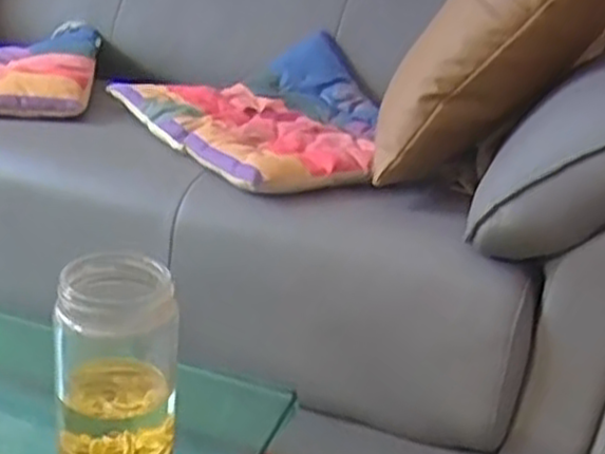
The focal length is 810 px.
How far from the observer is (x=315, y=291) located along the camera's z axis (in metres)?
0.895

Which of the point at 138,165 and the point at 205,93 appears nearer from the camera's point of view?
the point at 138,165

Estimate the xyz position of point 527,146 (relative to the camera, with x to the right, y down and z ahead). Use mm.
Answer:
(249, -90, 930)

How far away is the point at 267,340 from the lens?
37.27 inches

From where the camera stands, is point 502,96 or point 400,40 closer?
point 502,96

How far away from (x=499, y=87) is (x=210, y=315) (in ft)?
1.379

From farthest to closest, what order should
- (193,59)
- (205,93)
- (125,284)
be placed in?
(193,59)
(205,93)
(125,284)

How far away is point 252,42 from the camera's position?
1288mm

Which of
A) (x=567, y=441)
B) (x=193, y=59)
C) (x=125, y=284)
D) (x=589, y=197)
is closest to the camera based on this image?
(x=125, y=284)

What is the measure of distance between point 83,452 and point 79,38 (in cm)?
102.6

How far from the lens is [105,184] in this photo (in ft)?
3.099

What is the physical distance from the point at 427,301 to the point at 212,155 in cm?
30.7

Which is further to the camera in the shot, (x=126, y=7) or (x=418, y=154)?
(x=126, y=7)

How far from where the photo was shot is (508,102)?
960 millimetres

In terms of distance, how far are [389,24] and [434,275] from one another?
1.800ft

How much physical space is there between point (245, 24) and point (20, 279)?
543 mm

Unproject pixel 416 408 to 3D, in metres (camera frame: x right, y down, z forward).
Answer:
(0.128, 0.204, 0.926)

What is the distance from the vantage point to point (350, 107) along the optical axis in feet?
4.056

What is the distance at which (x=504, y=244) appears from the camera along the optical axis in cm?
84.5

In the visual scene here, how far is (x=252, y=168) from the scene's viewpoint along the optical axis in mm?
915

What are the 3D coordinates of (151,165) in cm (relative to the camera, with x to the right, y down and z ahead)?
(-19.0, -7.8, 100.7)

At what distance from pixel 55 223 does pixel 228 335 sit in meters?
0.249

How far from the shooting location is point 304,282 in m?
0.894
